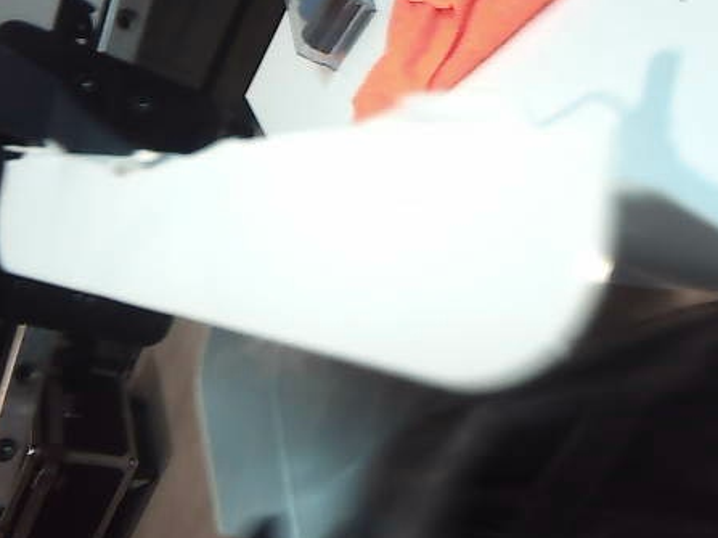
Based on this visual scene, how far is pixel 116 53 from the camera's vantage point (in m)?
0.212

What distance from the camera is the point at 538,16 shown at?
462 millimetres

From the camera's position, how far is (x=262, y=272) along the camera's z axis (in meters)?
0.073

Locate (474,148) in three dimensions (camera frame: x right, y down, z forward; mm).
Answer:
(9, -10, 57)

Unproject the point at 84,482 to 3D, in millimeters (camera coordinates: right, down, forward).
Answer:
(-937, 728, 2558)

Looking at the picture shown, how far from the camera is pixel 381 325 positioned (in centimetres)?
6.1

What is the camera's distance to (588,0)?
0.426 m

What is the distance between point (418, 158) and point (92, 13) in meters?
0.188

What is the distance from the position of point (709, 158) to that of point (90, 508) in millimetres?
2665

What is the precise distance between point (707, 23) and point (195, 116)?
0.887 ft

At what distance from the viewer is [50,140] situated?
0.171m

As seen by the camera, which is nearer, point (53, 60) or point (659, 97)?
point (53, 60)

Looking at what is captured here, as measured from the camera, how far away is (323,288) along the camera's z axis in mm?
66

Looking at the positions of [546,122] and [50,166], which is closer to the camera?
[50,166]

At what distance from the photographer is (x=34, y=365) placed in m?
0.200

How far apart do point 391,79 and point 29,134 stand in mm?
411

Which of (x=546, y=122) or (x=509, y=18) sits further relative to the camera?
(x=509, y=18)

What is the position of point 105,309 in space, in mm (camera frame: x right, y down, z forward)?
(-68, 11, 198)

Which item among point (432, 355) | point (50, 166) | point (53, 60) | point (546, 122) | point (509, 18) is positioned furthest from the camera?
point (509, 18)

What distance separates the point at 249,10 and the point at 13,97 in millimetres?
2606

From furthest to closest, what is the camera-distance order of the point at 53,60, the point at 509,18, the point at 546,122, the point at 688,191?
the point at 509,18
the point at 546,122
the point at 688,191
the point at 53,60

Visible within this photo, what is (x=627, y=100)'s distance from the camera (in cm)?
38.1
